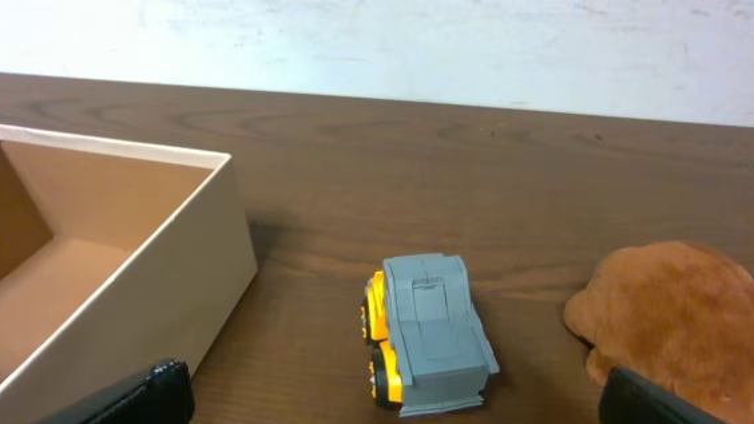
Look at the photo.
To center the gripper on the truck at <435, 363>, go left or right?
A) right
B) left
A
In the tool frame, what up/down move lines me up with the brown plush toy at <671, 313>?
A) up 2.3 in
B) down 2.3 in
B
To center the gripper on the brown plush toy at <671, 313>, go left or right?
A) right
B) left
A
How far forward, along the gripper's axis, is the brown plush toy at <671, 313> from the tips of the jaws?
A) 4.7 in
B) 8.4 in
A
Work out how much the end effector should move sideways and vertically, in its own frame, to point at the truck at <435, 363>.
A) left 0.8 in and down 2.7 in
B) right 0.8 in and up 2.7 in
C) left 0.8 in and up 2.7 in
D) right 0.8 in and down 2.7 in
D
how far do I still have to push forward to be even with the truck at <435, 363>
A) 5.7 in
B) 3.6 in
B
